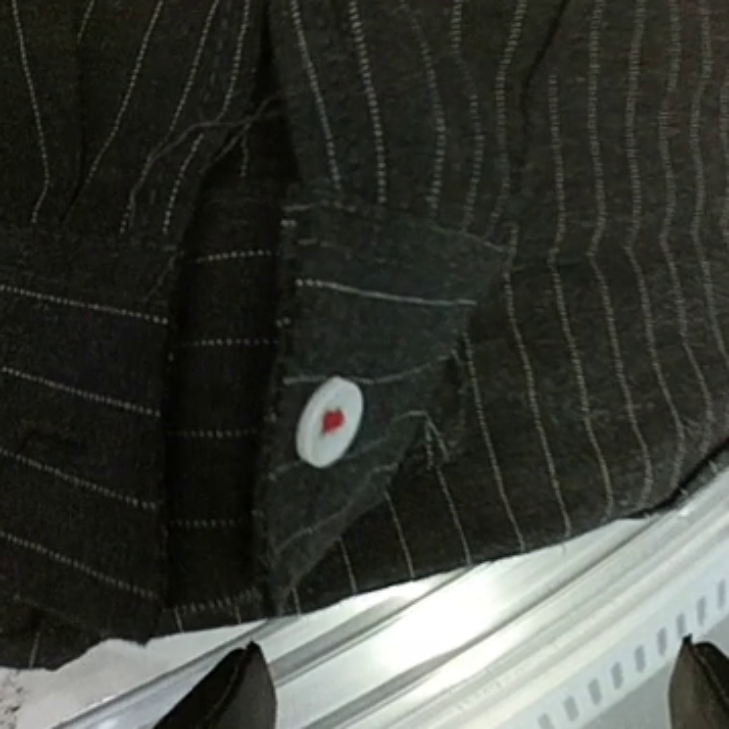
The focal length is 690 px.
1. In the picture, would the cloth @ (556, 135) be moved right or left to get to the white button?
left
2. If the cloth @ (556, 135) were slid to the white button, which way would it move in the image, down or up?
down
